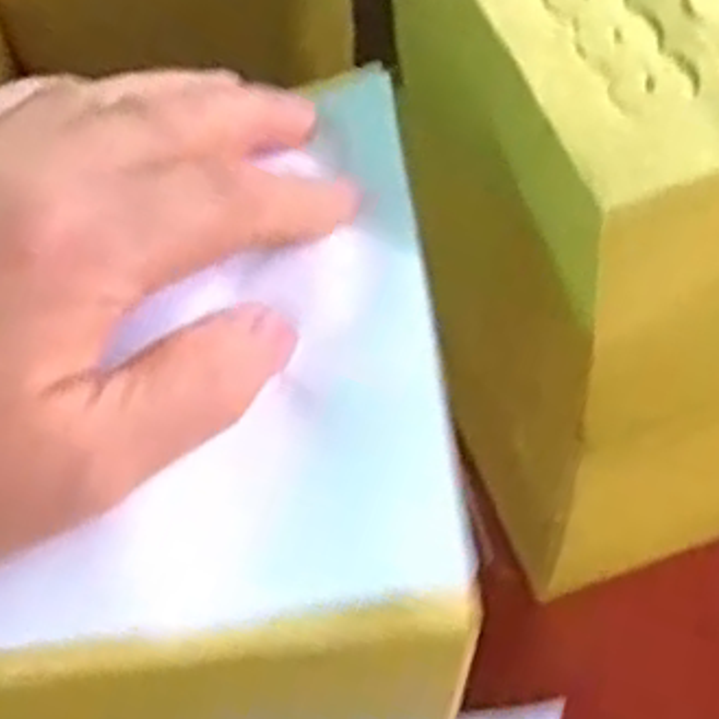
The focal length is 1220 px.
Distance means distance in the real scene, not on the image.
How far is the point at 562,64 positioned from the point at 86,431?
0.15 meters

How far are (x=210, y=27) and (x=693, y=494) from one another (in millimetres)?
239

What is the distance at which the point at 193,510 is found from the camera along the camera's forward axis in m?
0.26

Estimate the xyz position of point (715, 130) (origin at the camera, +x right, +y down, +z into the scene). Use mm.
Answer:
(85, -55, 285)

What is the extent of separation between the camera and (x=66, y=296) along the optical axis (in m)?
0.24

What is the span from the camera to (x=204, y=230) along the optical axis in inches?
10.41

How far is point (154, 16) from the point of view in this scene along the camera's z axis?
42.1 centimetres

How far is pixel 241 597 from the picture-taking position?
0.26 m

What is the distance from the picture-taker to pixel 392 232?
29.8 cm

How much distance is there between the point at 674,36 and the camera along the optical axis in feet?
1.00

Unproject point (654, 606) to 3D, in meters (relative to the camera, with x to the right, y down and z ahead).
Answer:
(0.113, 0.094, 0.456)

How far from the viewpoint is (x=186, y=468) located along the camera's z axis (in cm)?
26.3

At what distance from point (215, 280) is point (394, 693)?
0.10 meters

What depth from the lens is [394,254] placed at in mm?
292

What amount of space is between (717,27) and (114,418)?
0.18 m

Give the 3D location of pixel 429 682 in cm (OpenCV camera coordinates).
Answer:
(1.5, 6.9, 25.8)

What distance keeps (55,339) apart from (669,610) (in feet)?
0.97
